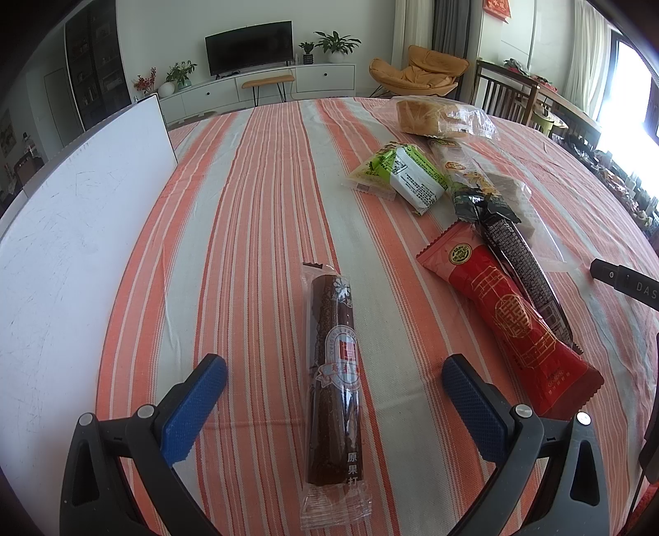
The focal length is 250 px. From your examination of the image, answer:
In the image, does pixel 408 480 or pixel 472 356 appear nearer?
pixel 408 480

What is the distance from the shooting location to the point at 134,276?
0.473 ft

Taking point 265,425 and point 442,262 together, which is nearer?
point 265,425

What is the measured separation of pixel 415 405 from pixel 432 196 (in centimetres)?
14.5

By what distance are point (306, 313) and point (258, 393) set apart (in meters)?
0.05

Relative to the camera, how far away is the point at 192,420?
0.07m

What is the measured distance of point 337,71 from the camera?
1.87m

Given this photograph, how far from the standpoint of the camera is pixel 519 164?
0.846 ft

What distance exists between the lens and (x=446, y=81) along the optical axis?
4.128 ft

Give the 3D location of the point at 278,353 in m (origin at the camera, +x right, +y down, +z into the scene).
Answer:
(-0.026, 0.034, 0.116)

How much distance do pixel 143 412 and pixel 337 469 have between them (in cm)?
6.9

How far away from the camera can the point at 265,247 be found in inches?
6.18

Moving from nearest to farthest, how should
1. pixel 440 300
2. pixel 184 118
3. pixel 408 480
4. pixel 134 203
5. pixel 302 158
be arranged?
pixel 408 480 < pixel 440 300 < pixel 134 203 < pixel 302 158 < pixel 184 118

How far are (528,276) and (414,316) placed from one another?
0.07 m

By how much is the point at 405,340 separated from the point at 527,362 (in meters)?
0.06

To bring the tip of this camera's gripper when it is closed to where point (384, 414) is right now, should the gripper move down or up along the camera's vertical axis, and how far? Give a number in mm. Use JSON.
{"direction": "down", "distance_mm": 22}

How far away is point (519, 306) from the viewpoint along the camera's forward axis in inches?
3.81

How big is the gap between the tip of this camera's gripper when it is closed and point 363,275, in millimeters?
45

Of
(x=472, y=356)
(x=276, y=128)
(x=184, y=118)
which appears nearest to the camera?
(x=472, y=356)

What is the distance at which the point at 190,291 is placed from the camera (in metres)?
0.14

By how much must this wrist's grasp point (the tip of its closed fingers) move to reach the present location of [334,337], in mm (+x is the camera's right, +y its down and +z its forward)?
(1, -13, -31)

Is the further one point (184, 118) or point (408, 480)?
point (184, 118)

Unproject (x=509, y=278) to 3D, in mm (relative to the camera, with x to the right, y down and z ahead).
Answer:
(90, -2, 107)

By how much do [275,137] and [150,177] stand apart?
0.509 feet

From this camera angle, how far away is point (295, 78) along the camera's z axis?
6.088ft

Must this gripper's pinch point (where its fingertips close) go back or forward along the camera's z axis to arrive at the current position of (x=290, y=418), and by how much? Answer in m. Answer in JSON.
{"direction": "back", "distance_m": 0.032}

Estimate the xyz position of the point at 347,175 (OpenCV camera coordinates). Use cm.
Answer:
(1.3, -9.4, 20.8)
